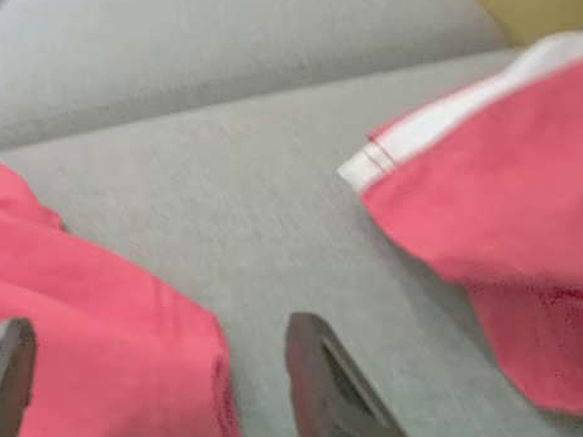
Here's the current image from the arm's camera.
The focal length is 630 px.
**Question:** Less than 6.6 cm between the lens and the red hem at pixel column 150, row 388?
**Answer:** no

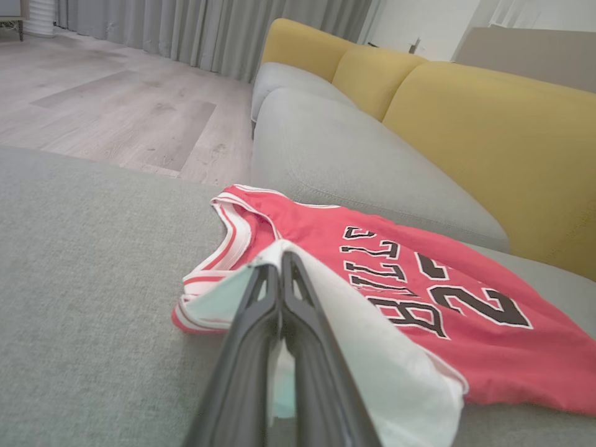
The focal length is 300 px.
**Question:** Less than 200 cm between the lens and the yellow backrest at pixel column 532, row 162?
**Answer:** yes

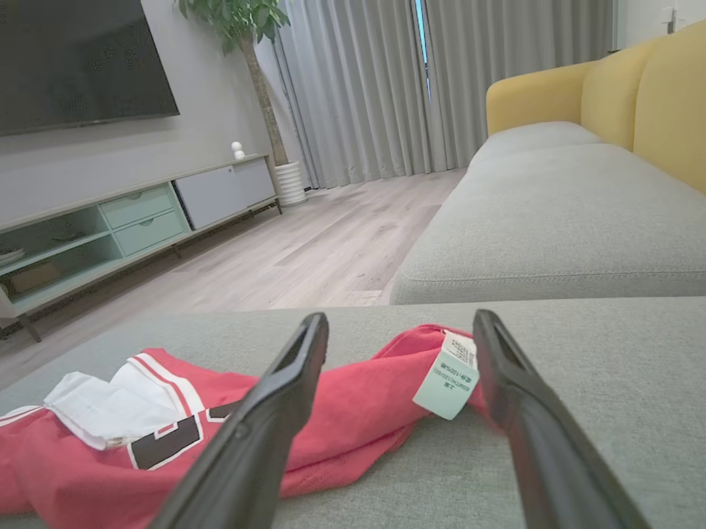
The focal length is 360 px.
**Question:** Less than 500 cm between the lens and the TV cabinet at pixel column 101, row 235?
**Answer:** yes

